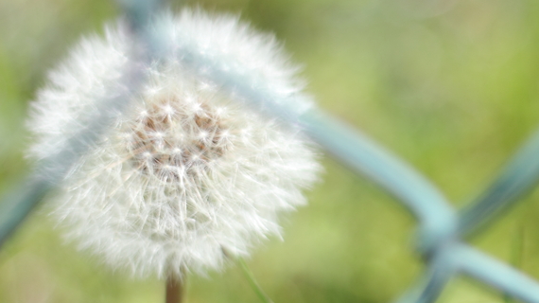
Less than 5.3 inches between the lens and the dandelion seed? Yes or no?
no
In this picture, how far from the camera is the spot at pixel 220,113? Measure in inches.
7.0 inches
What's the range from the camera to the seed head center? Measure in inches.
6.9 inches
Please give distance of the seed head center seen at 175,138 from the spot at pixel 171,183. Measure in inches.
0.3 inches
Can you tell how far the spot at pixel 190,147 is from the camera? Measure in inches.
6.9 inches
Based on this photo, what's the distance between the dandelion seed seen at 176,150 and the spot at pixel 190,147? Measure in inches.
0.1 inches
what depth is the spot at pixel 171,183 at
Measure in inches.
6.8 inches
